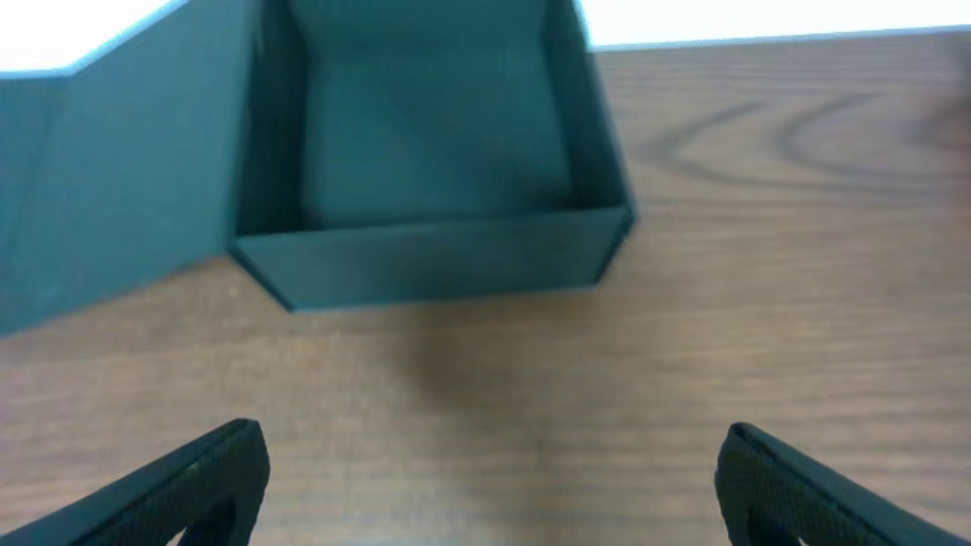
How far does the hand need to go straight ahead to be even with the box near (361, 141)? Answer in a sentence.
Answer:
To be level with the box near (361, 141), the gripper must still advance 26.8 cm.
In the gripper frame, what is the left/right and up/down move toward the box near (361, 141)? Answer in a sentence.
Answer:
To face the box near (361, 141) head-on, the hand should translate 8.6 cm left and 0.5 cm up.
